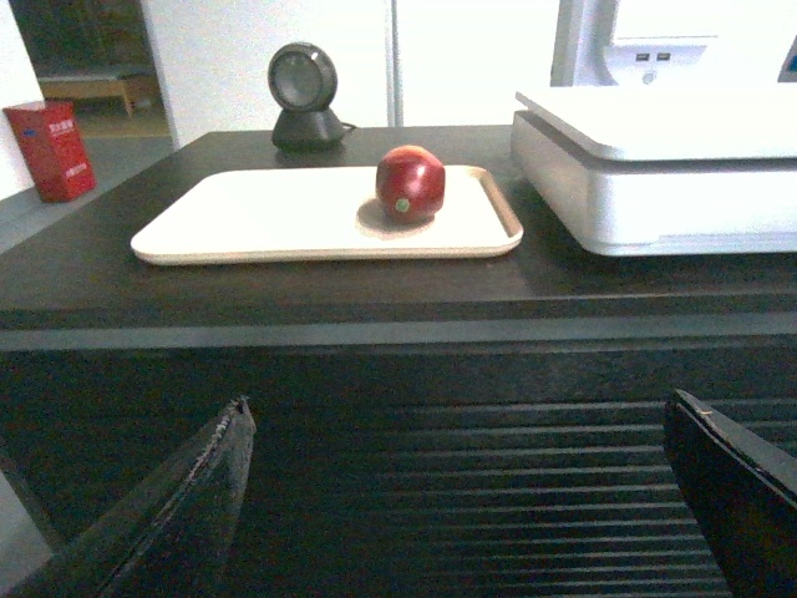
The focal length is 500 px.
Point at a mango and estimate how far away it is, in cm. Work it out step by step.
Pixel: (410, 185)
Edges: (376, 185), (445, 185)
Span in pixels = 445 - 376 = 69 px
Physical span ≈ 5.7 cm
Depth = focal length * physical span / span in pixels = 500 * 5.7 / 69 = 41.3 cm
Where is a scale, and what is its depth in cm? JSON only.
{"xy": [660, 187], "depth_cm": 30.8}
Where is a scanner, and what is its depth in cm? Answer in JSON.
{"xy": [305, 92], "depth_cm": 67.9}
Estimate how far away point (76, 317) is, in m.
0.33
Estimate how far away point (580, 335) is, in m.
0.34
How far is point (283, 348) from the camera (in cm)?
33.8
